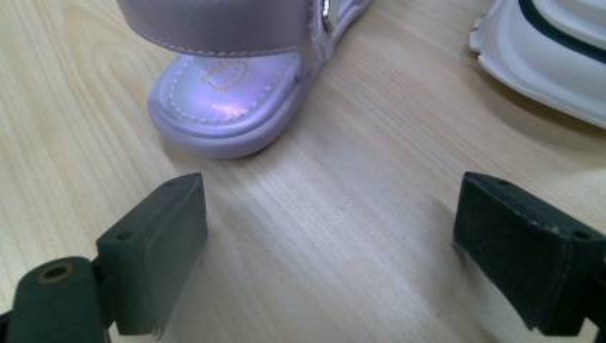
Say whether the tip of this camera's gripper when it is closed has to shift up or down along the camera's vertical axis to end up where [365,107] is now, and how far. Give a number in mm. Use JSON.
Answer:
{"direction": "up", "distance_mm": 32}

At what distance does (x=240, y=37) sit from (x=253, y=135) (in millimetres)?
36

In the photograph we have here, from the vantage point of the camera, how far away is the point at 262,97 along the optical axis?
10.9 centimetres

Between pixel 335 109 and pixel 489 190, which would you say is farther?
pixel 335 109

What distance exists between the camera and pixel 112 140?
0.392ft

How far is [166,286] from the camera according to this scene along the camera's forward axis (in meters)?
0.067

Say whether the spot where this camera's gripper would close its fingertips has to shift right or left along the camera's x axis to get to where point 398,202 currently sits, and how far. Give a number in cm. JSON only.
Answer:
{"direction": "right", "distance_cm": 2.3}

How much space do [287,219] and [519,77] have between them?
0.100 meters

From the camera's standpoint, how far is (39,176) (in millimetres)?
112

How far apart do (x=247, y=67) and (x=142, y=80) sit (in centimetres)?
5.5

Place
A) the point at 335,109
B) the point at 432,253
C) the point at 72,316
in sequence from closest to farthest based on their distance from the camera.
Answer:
the point at 72,316
the point at 432,253
the point at 335,109

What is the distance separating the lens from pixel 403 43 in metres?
0.145

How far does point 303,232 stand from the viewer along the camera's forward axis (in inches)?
3.93

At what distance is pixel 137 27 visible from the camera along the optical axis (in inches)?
3.05

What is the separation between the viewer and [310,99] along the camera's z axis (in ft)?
0.422

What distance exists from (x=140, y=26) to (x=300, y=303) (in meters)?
0.085

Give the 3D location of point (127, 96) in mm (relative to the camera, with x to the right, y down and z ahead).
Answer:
(-74, -32, 131)

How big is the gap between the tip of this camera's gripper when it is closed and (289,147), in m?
0.021

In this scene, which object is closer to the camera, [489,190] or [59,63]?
[489,190]

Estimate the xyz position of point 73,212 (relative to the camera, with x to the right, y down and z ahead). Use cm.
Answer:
(-7.8, 1.4, 10.5)

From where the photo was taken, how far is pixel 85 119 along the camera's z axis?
0.125m

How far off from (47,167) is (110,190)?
2.8 centimetres

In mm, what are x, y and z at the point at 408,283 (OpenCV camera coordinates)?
(31, 33, 92)

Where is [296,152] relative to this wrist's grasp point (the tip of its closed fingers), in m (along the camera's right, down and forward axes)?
(-0.011, -0.014, 0.003)

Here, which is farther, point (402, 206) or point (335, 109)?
point (335, 109)

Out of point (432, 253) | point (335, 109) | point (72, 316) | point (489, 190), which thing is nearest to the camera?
point (72, 316)
